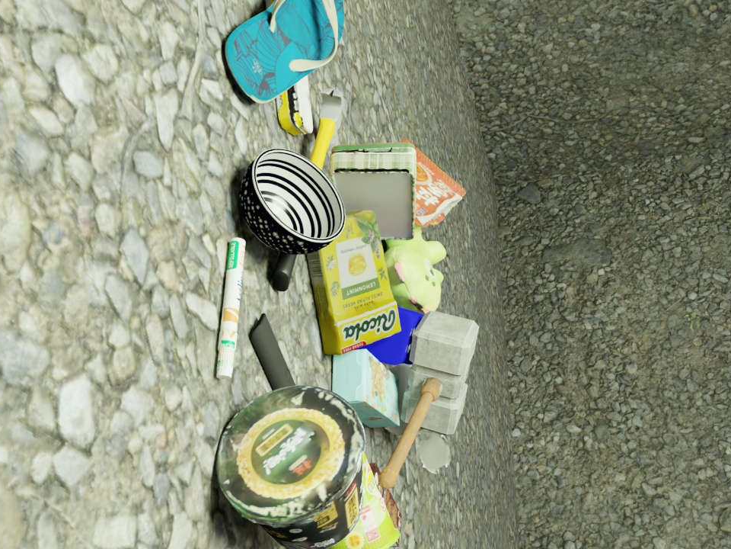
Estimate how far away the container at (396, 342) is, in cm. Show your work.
Edge pixels: (400, 305), (381, 362)
Physical size across the view: about 9.1 cm
Size in pixels = sqrt((400 - 381)^2 + (362 - 305)^2) = 60 px
Focal length: about 700 px
Depth = focal length * physical size / size in pixels = 700 * 9.1 / 60 = 106.2 cm
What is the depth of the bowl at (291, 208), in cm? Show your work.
Edge pixels: (238, 204), (343, 204)
Physical size across the view: about 11.4 cm
Size in pixels = 343 - 238 = 105 px
Depth = focal length * physical size / size in pixels = 700 * 11.4 / 105 = 76.0 cm
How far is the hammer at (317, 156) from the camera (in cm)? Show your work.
Edge pixels: (335, 92), (279, 290)
Physical size across the view: about 26.1 cm
Size in pixels = sqrt((335 - 279)^2 + (290 - 92)^2) = 206 px
Depth = focal length * physical size / size in pixels = 700 * 26.1 / 206 = 88.7 cm
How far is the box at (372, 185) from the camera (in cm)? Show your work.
Edge pixels: (382, 143), (382, 238)
Physical size across the view: about 13.5 cm
Size in pixels = 238 - 143 = 95 px
Depth = focal length * physical size / size in pixels = 700 * 13.5 / 95 = 99.5 cm
